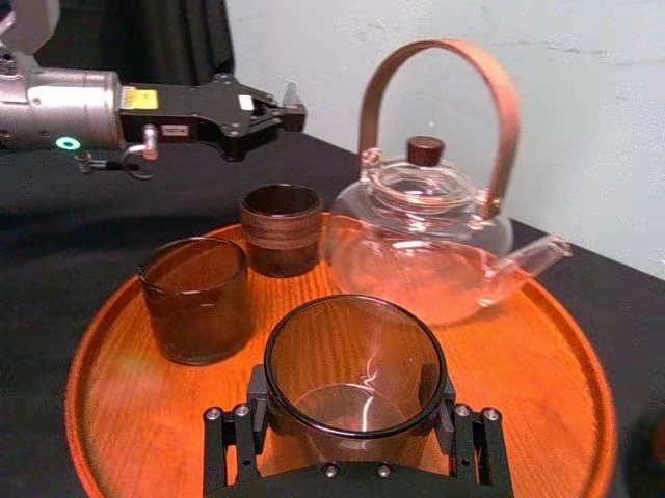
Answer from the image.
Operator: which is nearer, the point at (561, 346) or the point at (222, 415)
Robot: point at (222, 415)
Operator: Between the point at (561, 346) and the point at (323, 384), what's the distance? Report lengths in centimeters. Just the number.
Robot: 18.7
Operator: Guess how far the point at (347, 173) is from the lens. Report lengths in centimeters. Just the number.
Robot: 58.9
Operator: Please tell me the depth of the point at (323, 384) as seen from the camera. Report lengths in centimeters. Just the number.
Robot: 19.8
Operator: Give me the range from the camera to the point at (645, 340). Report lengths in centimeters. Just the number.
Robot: 29.8
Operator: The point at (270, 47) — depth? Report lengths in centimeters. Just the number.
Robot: 79.5
